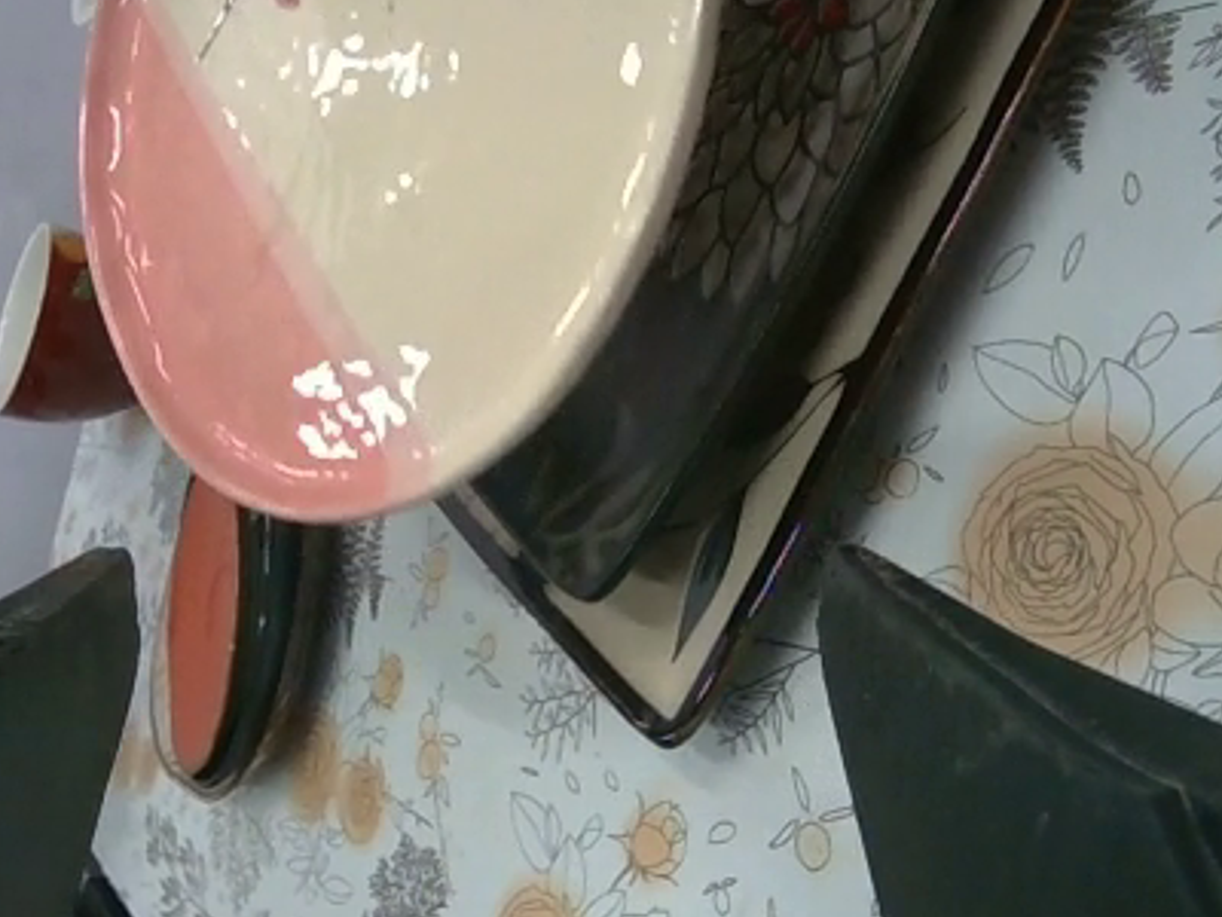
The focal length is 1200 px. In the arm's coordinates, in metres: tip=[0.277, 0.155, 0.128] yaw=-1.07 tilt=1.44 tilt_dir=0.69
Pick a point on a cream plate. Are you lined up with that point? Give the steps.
Cream plate: pixel (398, 71)
Spot straight below the gripper: (1032, 703)
Error right in the image ≈ -0.054 m
Error up in the image ≈ 0.130 m
Image right, in the arm's axes = (cos(yaw), sin(yaw)) = (cos(-1.07), sin(-1.07)) = (0.480, -0.877)
Image up, in the arm's axes = (-sin(yaw), cos(yaw)) = (0.877, 0.480)
Move = error right × image right + error up × image up = -0.054 × (0.480, -0.877) + 0.130 × (0.877, 0.480) = (0.088, 0.110) m
New position = tip + move = (0.277, 0.155) + (0.088, 0.110) = (0.365, 0.265) m
Distance to move = √(0.088² + 0.110²) = 0.141 m
Lined up (within 0.02 m)? 0.141 ≥ 0.02, so no
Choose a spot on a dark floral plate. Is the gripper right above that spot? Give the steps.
Dark floral plate: pixel (661, 637)
Spot straight below the gripper: (1032, 703)
Error right in the image ≈ -0.077 m
Error up in the image ≈ 0.027 m
Image right, in the arm's axes = (cos(yaw), sin(yaw)) = (cos(-1.07), sin(-1.07)) = (0.480, -0.877)
Image up, in the arm's axes = (-sin(yaw), cos(yaw)) = (0.877, 0.480)
Move = error right × image right + error up × image up = -0.077 × (0.480, -0.877) + 0.027 × (0.877, 0.480) = (-0.013, 0.080) m
New position = tip + move = (0.277, 0.155) + (-0.013, 0.080) = (0.264, 0.235) m
Distance to move = √((-0.013)² + 0.080²) = 0.081 m
Lined up (within 0.02 m)? 0.081 ≥ 0.02, so no
